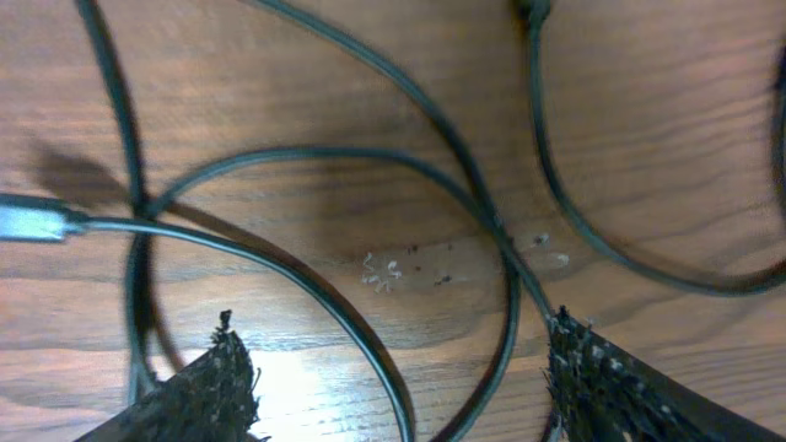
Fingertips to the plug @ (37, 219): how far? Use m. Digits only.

0.13

